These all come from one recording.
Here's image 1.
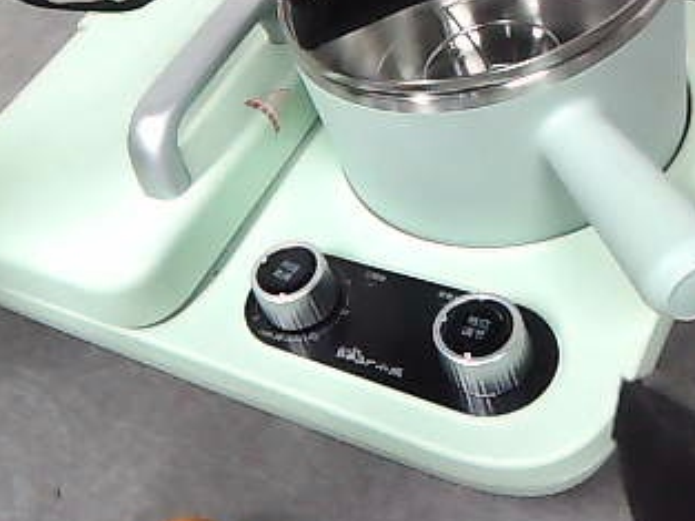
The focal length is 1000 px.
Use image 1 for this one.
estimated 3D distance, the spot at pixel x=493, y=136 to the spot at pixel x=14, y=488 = 28.6 cm
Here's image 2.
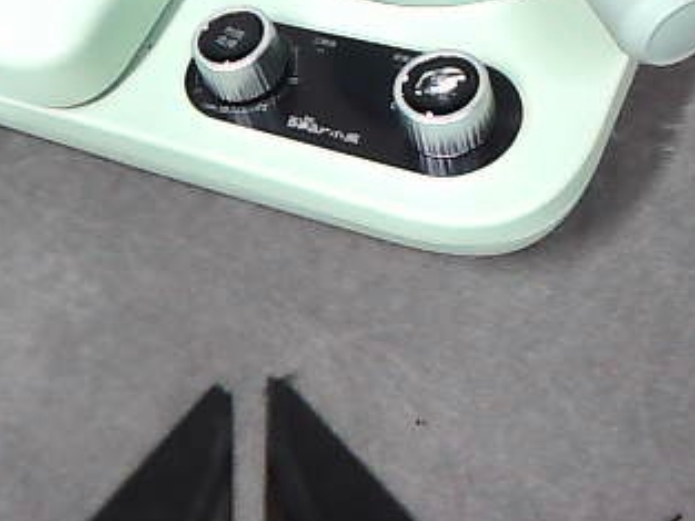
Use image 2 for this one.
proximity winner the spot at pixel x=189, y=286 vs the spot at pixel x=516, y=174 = the spot at pixel x=516, y=174
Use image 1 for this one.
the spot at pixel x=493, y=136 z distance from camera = 36.8 cm
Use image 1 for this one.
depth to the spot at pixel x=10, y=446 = 49.6 cm
